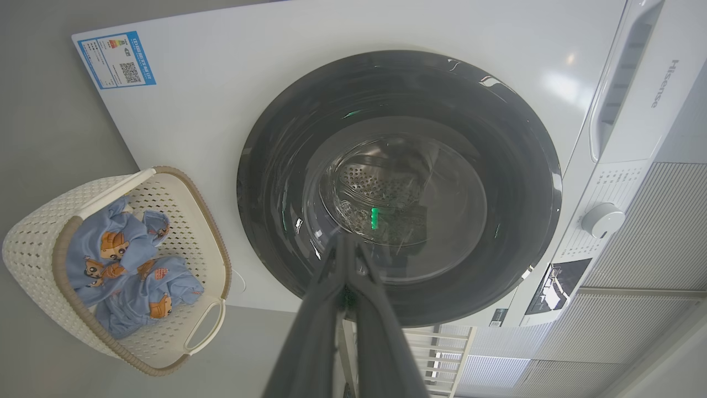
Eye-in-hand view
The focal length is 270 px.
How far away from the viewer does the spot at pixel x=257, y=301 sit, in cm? 62.4 centimetres
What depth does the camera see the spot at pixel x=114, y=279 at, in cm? 38.1 centimetres
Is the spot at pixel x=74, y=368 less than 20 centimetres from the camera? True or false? False
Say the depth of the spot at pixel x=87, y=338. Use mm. 327 millimetres
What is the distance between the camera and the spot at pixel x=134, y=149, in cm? 42.8 centimetres
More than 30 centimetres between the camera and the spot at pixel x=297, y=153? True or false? True
